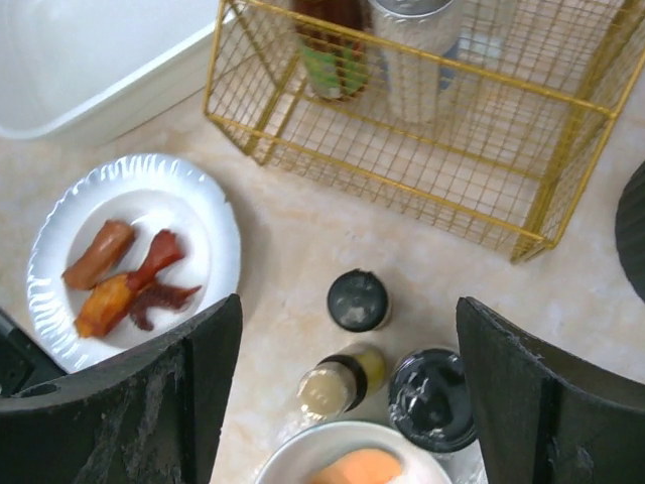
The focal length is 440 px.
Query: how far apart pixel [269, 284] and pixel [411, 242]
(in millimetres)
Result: Roughly 137 millimetres.
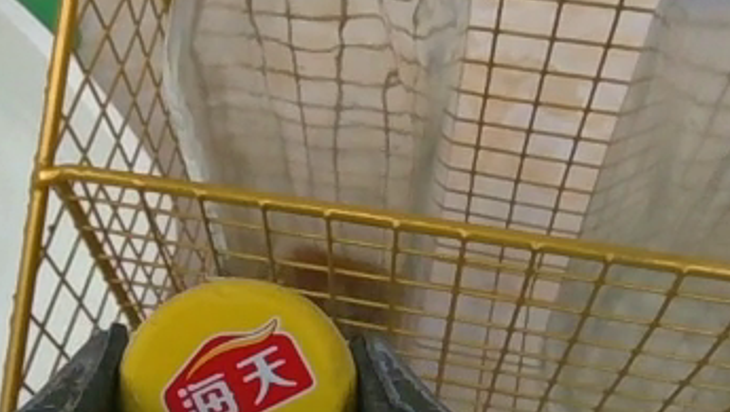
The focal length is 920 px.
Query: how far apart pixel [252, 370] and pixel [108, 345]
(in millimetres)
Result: Roughly 24 millimetres.
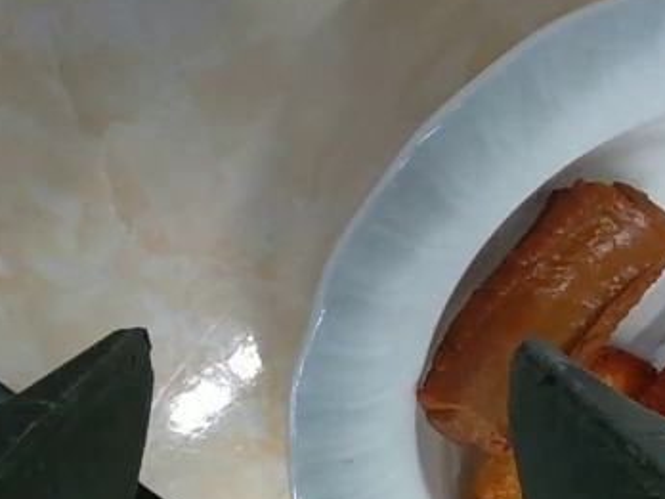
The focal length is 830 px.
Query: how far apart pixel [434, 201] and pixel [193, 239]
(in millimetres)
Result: Roughly 66 millimetres.
